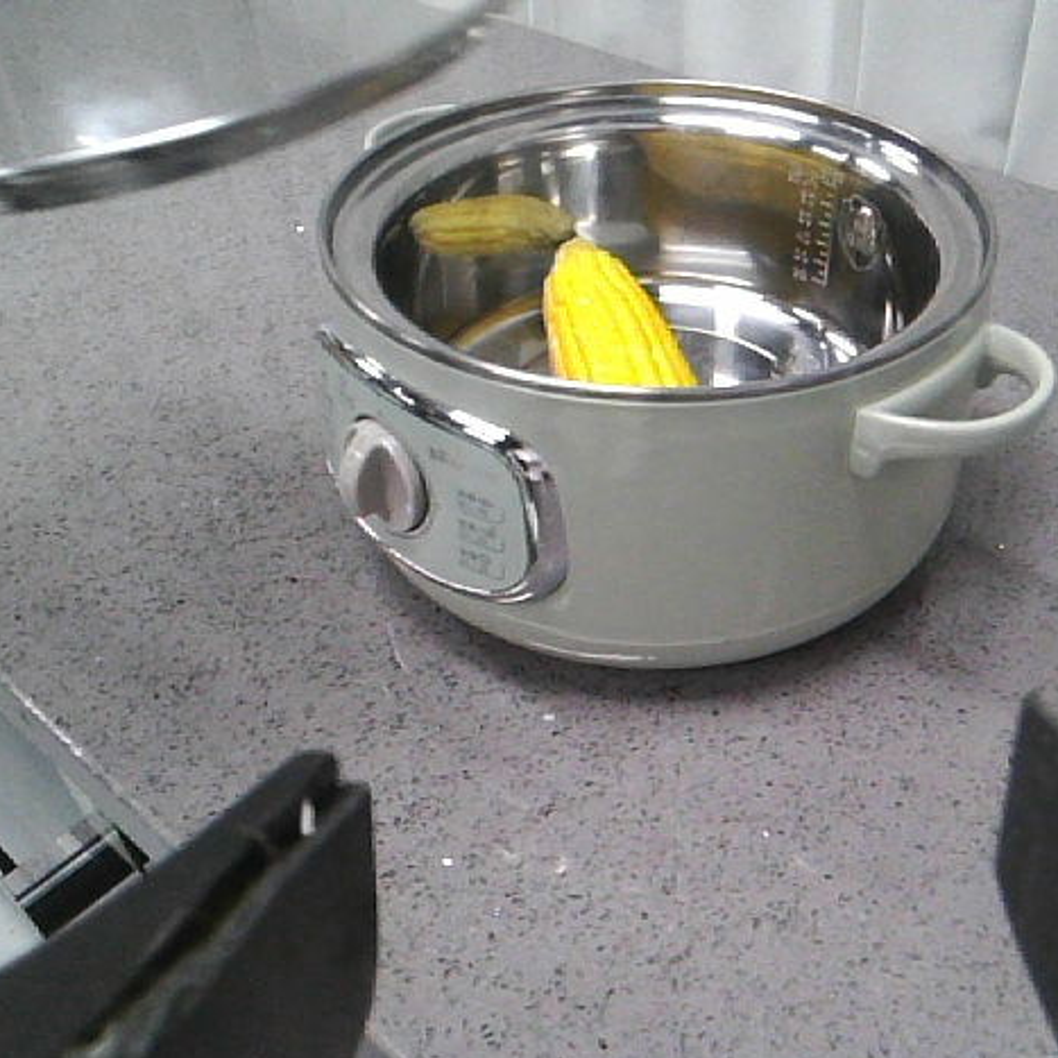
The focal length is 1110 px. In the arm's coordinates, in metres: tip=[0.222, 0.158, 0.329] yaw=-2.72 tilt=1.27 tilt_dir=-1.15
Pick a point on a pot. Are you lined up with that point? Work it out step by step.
Pot: pixel (669, 522)
Going straight down, the gripper lands: below the picture
Gap right in the picture ≈ -0.002 m
Gap up in the picture ≈ 0.195 m
Picture right, in the arm's axes = (cos(yaw), sin(yaw)) = (cos(-2.72), sin(-2.72)) = (-0.912, -0.409)
Picture up, in the arm's axes = (-sin(yaw), cos(yaw)) = (0.409, -0.912)
Move = gap right × picture right + gap up × picture up = -0.002 × (-0.912, -0.409) + 0.195 × (0.409, -0.912) = (0.082, -0.177) m
Target = tip + move = (0.222, 0.158) + (0.082, -0.177) = (0.304, -0.019) m
Distance to move = √(0.082² + (-0.177)²) = 0.195 m
Lined up (within 0.02 m)? 0.195 ≥ 0.02, so no
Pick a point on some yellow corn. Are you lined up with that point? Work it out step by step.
Yellow corn: pixel (612, 318)
Going straight down, the gripper lands: below the picture
Gap right in the picture ≈ -0.023 m
Gap up in the picture ≈ 0.308 m
Picture right, in the arm's axes = (cos(yaw), sin(yaw)) = (cos(-2.72), sin(-2.72)) = (-0.912, -0.409)
Picture up, in the arm's axes = (-sin(yaw), cos(yaw)) = (0.409, -0.912)
Move = gap right × picture right + gap up × picture up = -0.023 × (-0.912, -0.409) + 0.308 × (0.409, -0.912) = (0.147, -0.271) m
Target = tip + move = (0.222, 0.158) + (0.147, -0.271) = (0.369, -0.113) m
Distance to move = √(0.147² + (-0.271)²) = 0.308 m
Lined up (within 0.02 m)? 0.308 ≥ 0.02, so no
